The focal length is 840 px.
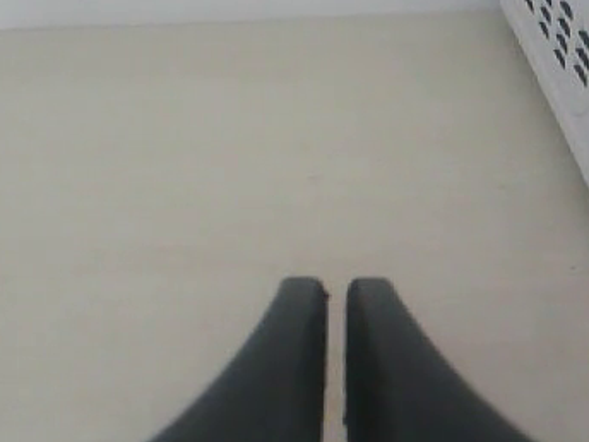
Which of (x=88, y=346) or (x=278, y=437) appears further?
(x=88, y=346)

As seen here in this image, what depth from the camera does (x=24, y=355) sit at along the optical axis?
0.40 m

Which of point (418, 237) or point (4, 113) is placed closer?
point (418, 237)

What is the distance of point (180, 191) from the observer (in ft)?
1.61

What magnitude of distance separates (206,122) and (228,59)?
3.61 inches

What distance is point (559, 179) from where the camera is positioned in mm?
477

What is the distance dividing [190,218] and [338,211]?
81 millimetres

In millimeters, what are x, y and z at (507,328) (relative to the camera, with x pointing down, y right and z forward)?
(49, 98, 389)

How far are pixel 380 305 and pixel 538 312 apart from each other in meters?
0.31

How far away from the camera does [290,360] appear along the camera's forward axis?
0.299 ft

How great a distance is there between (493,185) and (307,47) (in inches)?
8.56

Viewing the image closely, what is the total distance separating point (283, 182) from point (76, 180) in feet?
0.40

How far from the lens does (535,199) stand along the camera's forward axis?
1.523 feet

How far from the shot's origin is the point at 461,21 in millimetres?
653

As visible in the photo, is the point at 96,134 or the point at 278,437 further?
the point at 96,134

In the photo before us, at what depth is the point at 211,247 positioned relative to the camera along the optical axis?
17.64 inches

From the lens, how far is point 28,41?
2.166 feet

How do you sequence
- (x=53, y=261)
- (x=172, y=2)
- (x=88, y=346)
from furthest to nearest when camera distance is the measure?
(x=172, y=2)
(x=53, y=261)
(x=88, y=346)

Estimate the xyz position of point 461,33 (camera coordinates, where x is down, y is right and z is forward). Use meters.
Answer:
(-0.145, 0.129, 0.636)

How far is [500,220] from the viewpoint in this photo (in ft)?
1.48

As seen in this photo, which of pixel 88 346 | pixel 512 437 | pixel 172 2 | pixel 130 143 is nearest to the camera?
pixel 512 437

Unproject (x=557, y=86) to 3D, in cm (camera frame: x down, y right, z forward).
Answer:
(-8.0, 15.6, 48.9)

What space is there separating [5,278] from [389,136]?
0.771 ft
